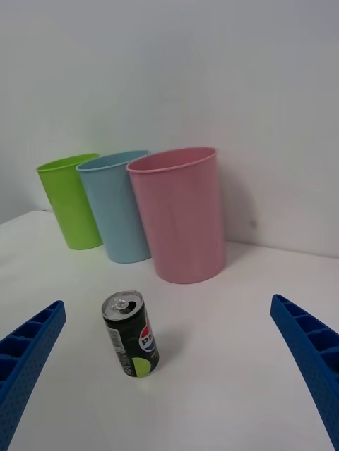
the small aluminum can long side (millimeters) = 115
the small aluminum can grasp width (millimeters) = 50
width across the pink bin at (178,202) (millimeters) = 140
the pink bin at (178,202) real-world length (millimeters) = 267
